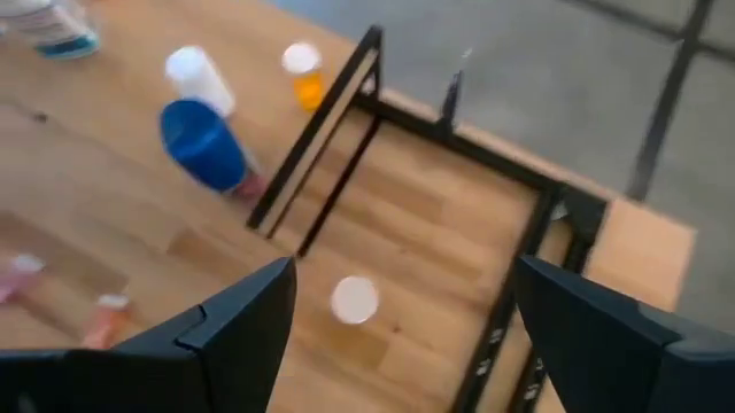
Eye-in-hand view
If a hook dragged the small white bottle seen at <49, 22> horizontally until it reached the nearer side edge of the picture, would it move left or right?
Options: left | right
left

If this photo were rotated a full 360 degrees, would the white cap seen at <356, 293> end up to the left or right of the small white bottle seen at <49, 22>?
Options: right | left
right

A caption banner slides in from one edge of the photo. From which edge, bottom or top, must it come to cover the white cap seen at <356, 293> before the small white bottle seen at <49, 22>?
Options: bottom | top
bottom

